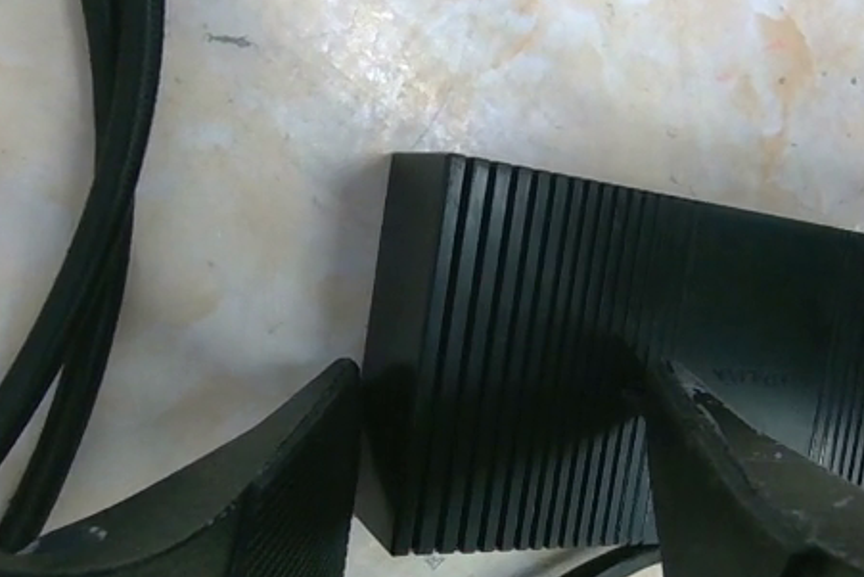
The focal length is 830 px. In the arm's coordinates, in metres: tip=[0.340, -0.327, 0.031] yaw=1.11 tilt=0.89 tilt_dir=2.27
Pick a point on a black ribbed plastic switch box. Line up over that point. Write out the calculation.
Black ribbed plastic switch box: at (556, 276)
Where the gripper would land: (506, 383)
Offset right in the picture ≈ 0.006 m
Offset up in the picture ≈ 0.020 m
Picture right, in the arm's axes = (cos(yaw), sin(yaw)) = (cos(1.11), sin(1.11)) = (0.445, 0.896)
Picture up, in the arm's axes = (-sin(yaw), cos(yaw)) = (-0.896, 0.445)
Move = offset right * picture right + offset up * picture up = 0.006 * (0.445, 0.896) + 0.020 * (-0.896, 0.445) = (-0.015, 0.014) m
Target = tip + move = (0.340, -0.327) + (-0.015, 0.014) = (0.325, -0.313) m
Length of the move = sqrt((-0.015)^2 + 0.014^2) = 0.021 m
Lined up already (within 0.02 m)? 0.021 >= 0.02, so no
